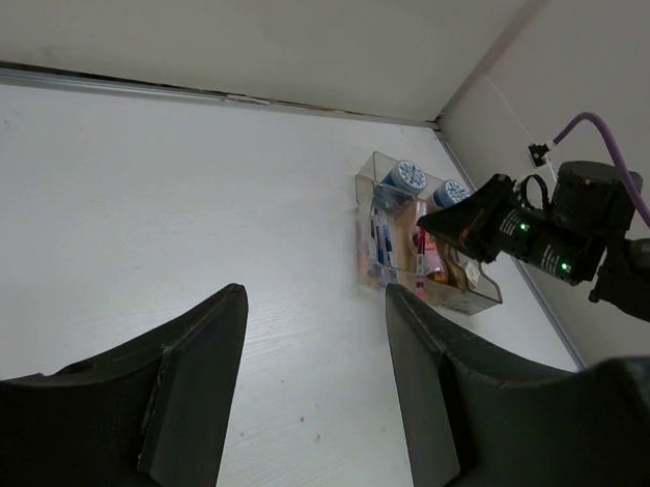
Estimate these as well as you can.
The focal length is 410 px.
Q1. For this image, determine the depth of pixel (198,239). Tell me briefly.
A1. The distance from the camera to pixel (198,239) is 20.2 in.

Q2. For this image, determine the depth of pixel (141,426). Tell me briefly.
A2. The distance from the camera to pixel (141,426) is 2.7 in.

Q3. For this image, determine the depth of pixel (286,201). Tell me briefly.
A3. The distance from the camera to pixel (286,201) is 24.3 in.

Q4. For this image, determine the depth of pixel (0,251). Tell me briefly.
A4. The distance from the camera to pixel (0,251) is 15.8 in.

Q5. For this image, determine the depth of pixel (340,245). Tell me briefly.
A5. The distance from the camera to pixel (340,245) is 24.5 in.

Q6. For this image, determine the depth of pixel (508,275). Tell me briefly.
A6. The distance from the camera to pixel (508,275) is 31.2 in.

